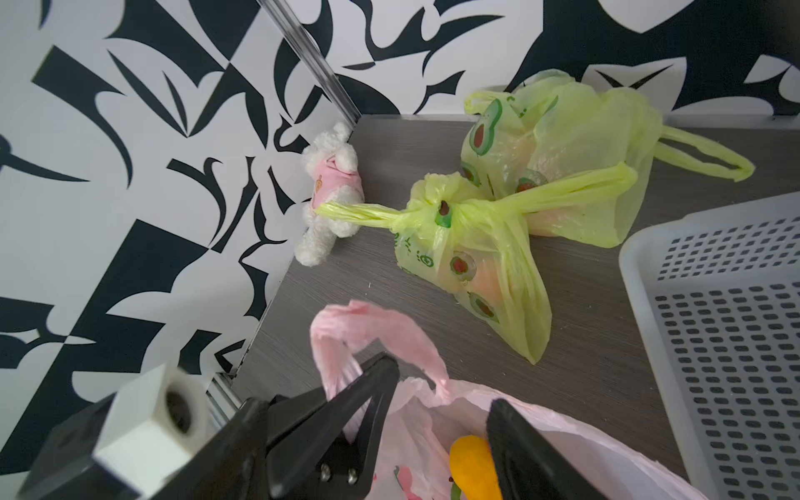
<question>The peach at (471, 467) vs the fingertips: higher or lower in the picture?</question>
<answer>lower</answer>
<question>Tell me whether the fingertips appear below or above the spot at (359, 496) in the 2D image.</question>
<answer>above</answer>
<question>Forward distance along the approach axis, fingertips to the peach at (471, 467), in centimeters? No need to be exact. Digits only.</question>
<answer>12</answer>
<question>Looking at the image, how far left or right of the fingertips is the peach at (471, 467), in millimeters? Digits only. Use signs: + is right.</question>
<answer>+96</answer>
